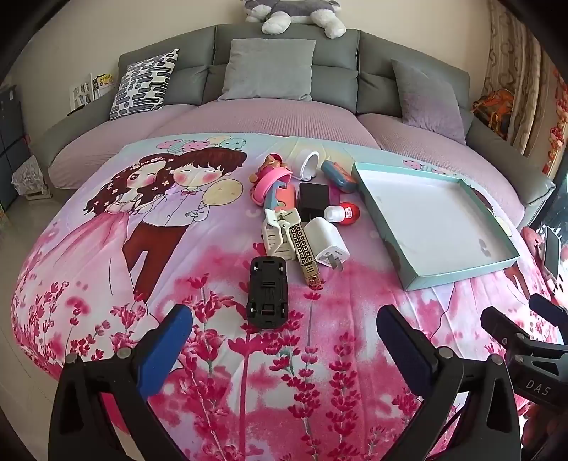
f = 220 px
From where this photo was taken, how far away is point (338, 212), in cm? 24.1
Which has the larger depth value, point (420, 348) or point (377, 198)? point (377, 198)
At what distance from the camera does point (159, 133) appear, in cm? 55.3
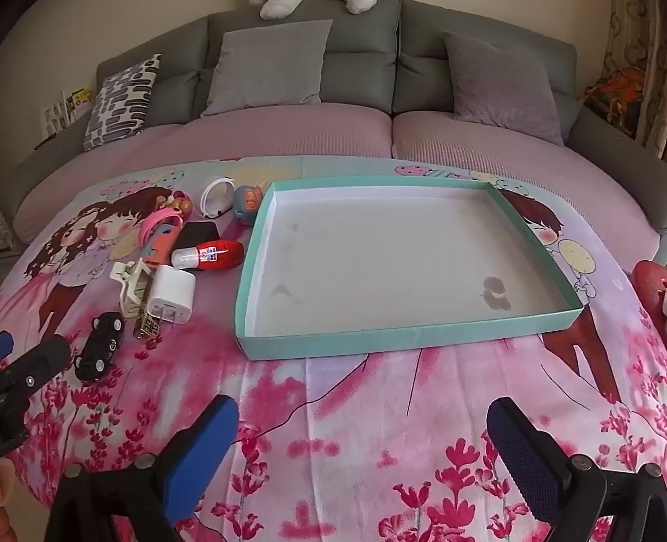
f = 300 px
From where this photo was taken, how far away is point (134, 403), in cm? 18.0
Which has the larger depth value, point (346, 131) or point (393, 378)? point (346, 131)
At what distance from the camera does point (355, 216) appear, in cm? 34.3
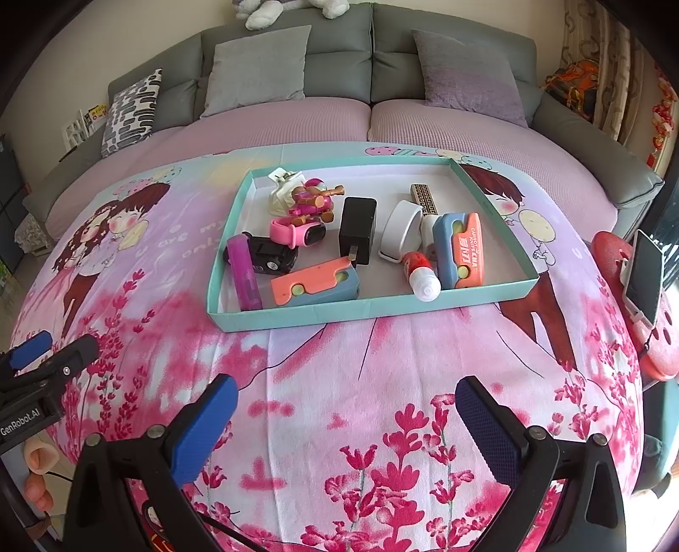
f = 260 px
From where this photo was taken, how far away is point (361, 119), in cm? 61.1
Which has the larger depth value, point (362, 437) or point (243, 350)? point (243, 350)
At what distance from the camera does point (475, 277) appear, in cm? 19.7
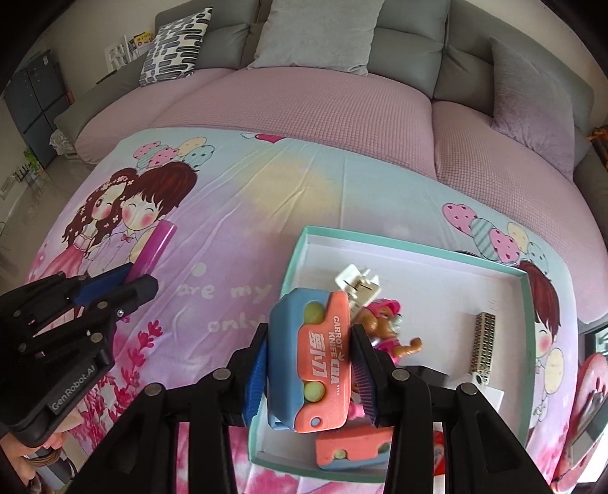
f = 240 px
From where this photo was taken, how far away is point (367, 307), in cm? 18.9
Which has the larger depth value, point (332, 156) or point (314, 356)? point (332, 156)
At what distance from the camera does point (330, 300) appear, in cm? 10.9
